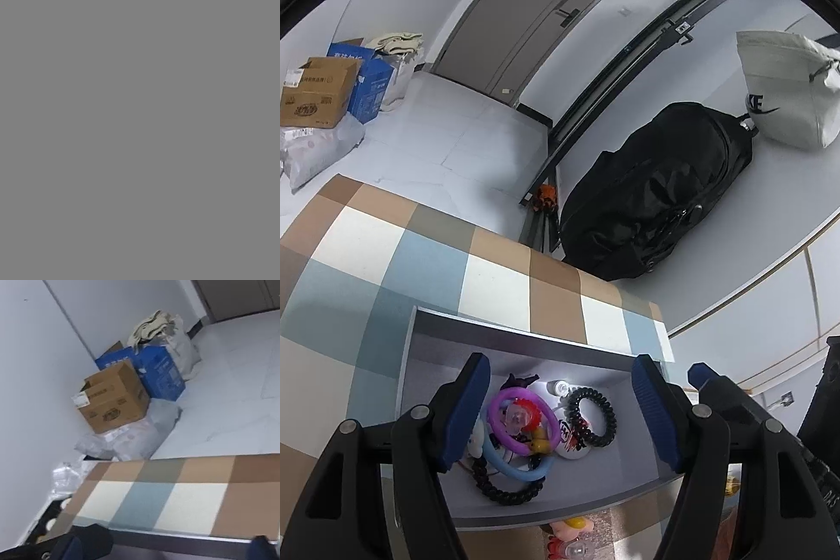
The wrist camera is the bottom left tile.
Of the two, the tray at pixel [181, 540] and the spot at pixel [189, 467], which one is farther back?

the spot at pixel [189, 467]

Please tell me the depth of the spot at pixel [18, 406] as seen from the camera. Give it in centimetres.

108.9 centimetres

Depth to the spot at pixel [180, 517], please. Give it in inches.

10.4 inches

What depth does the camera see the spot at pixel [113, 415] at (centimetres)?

121.0 centimetres

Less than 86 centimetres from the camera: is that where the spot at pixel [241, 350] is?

no

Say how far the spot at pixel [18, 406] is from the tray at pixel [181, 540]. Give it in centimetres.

107.4 centimetres

